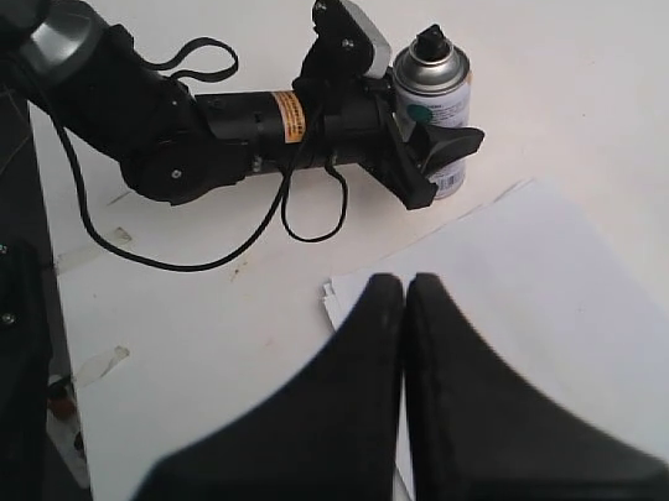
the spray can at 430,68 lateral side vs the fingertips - right
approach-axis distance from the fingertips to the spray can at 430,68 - 34.4 cm
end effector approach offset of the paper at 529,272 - 33.1 cm
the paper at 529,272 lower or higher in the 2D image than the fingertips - higher
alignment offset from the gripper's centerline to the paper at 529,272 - 11.0 cm right, then 16.7 cm down
